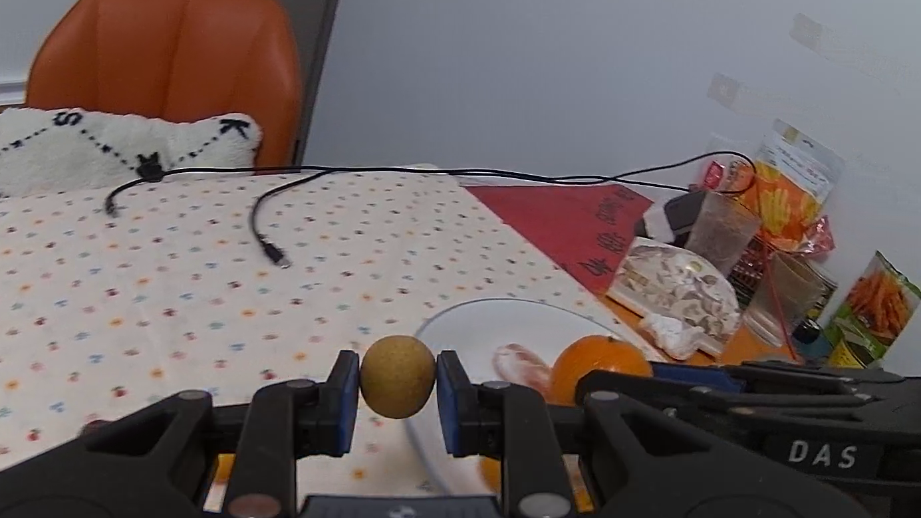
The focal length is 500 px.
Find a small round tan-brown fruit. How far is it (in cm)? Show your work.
Position in the image: (397, 378)
Endpoints: (397, 335), (397, 419)
Apparent size = 419 - 335 = 84 px
Real size ≈ 2.7 cm
Depth = focal length · real size / apparent size = 500 · 2.7 / 84 = 16.1 cm
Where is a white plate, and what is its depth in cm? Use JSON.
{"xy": [471, 316], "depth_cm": 31.9}
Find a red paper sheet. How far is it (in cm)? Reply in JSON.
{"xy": [563, 219], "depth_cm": 62.9}
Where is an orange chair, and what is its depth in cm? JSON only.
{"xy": [172, 67], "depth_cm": 75.1}
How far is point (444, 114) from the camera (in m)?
1.288
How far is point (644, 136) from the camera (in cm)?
86.1
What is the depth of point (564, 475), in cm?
6.8
